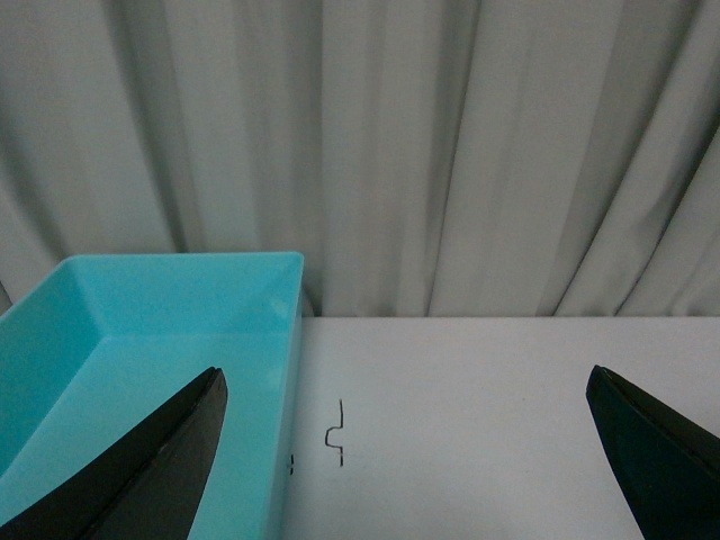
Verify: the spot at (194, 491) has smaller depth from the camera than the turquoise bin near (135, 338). yep
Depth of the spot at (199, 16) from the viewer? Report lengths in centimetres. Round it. The camera is 35 cm from the spot at (199, 16).
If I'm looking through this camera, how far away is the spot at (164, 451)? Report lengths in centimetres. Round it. The spot at (164, 451) sits about 7 cm away.
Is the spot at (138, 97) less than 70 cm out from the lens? yep
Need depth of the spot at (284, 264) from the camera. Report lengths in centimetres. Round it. The camera is 46 cm from the spot at (284, 264).
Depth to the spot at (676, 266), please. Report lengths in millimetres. The depth is 491 mm.
